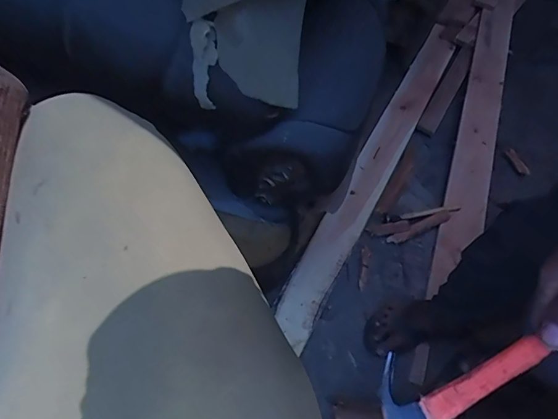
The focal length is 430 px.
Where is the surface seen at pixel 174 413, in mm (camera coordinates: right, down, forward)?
(-82, 159, 332)

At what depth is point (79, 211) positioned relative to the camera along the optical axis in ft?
1.45

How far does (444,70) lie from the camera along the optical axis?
163.7 cm

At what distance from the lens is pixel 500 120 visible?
144.2 cm

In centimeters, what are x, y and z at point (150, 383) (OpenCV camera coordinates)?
(-10.3, 14.0, 34.4)

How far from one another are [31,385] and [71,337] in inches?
2.08

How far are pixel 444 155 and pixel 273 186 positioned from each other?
843 millimetres

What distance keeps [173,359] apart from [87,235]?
0.16m

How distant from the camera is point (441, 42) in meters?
1.75

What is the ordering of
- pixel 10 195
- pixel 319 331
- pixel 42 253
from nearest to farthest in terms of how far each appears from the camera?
1. pixel 42 253
2. pixel 10 195
3. pixel 319 331

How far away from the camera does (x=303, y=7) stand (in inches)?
24.25

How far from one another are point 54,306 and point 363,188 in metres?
0.98

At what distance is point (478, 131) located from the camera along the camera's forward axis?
4.625ft

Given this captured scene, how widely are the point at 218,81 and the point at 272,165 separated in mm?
174

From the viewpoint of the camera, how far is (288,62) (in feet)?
2.14

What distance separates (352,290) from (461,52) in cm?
114.4

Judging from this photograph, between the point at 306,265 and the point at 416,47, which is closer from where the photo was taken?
the point at 306,265

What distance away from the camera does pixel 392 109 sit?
1.48 metres

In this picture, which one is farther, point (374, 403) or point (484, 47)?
point (484, 47)

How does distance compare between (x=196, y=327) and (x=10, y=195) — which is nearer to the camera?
(x=196, y=327)

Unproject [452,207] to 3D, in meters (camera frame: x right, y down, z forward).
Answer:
(0.500, -0.004, 1.230)

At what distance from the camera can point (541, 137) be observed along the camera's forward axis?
142.7cm

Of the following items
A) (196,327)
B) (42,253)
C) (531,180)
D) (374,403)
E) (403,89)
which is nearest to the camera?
(196,327)
